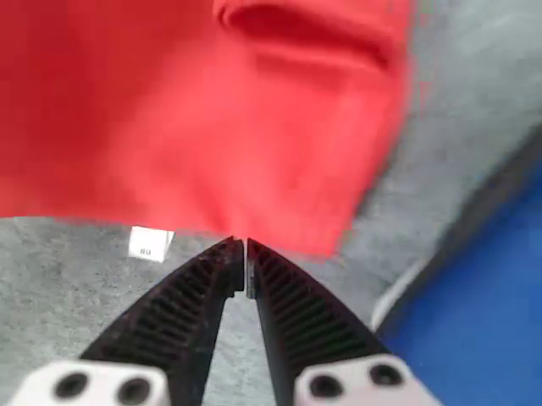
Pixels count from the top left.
<question>What's the z-distance of the spot at pixel column 69, row 35 from the camera? (in centimeters) Answer in a sentence.</question>
<answer>It's roughly 15.1 centimeters from the lens.</answer>
<question>Is the spot at pixel column 399, row 265 set back farther from the camera than the spot at pixel column 334, row 84?</question>
<answer>Yes.</answer>
<question>If I'm looking through this camera, how far away is the spot at pixel column 132, row 72? (in centimeters) Tell me briefly.</question>
<answer>Around 15.7 centimeters.</answer>
<question>Depth of the spot at pixel column 167, row 251 from the viewer? (in centimeters) Answer in a sentence.</question>
<answer>I'd estimate 19.5 centimeters.</answer>
